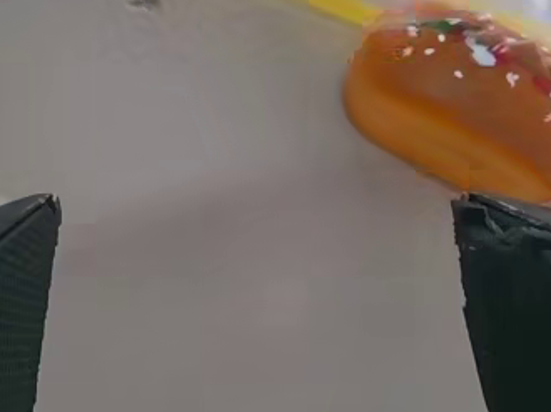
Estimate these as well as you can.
> Depth check: is point column 4, row 306 in front of point column 391, row 100 from the camera's point of view? Return a boolean.
True
> Do you think point column 181, row 72 or point column 49, row 249 is closer to the camera?
Point column 49, row 249
> For this image, determine the depth of point column 129, row 15.
~0.201 m
> Guess how far point column 363, row 125 is from the lens.
~0.208 m
